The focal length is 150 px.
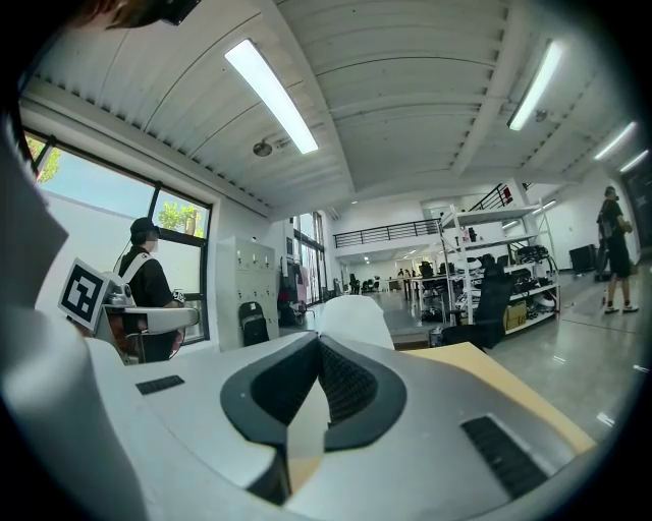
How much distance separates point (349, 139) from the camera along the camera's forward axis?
1.628 m

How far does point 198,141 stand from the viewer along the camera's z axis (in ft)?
4.142

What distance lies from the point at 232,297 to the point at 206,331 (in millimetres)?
885

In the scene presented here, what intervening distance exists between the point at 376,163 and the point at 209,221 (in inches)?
109.82

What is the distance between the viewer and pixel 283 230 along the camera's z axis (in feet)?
12.424

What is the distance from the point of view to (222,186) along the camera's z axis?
203.8 cm

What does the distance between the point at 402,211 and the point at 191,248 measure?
5177 millimetres

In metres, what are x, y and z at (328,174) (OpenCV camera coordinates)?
(0.100, -1.390, 2.282)

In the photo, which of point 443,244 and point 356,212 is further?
point 356,212

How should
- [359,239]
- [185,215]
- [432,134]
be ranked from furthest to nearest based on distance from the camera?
[359,239], [185,215], [432,134]

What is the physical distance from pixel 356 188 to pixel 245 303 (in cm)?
254.0

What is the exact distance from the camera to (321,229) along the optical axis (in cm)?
483.5

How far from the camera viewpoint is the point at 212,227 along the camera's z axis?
209.1cm

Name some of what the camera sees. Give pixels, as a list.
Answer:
- tissue (352, 317)

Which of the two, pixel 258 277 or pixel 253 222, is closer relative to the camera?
pixel 258 277

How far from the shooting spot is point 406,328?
2.148m

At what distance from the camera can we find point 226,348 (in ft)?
5.734

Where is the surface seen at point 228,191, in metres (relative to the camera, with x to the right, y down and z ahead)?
(-1.516, -1.125, 2.158)
